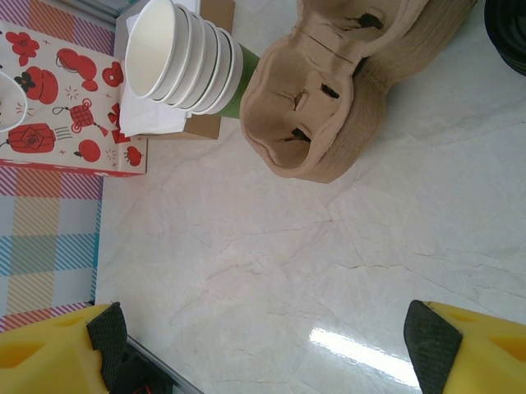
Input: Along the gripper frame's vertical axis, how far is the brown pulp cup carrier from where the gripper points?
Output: 2 centimetres up
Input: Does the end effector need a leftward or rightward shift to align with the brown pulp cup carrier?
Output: right
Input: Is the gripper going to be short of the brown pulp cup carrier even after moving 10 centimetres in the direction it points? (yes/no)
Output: yes
